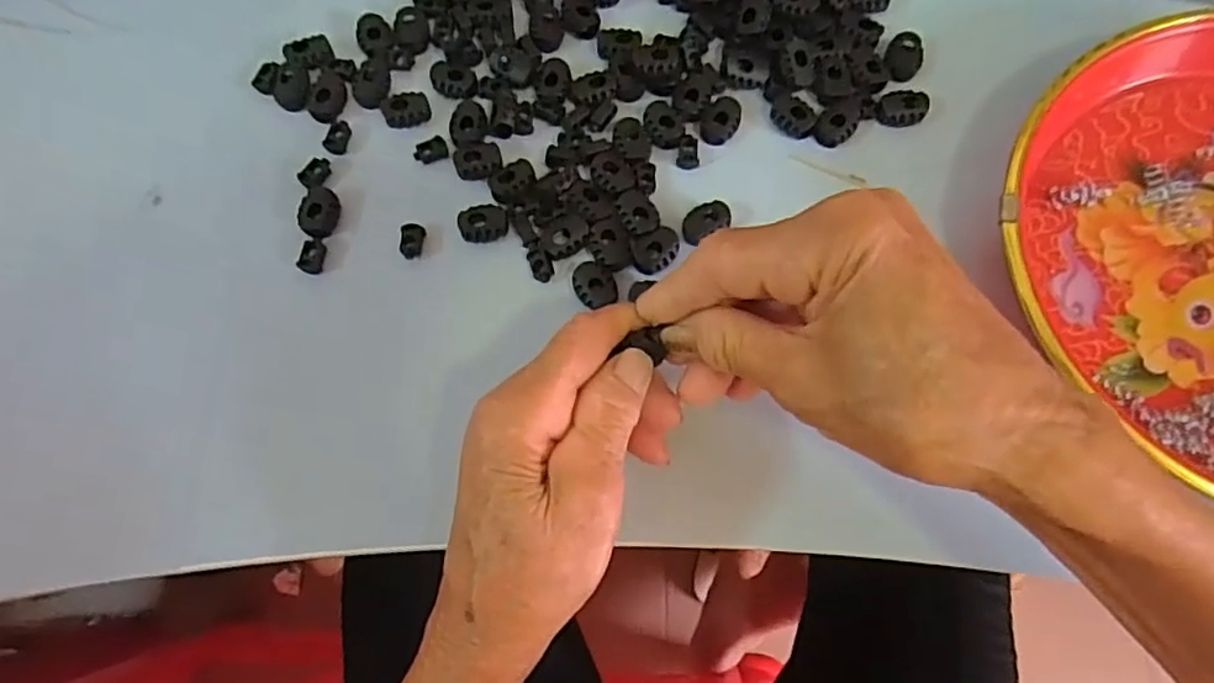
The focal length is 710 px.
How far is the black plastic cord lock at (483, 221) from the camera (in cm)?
31.2
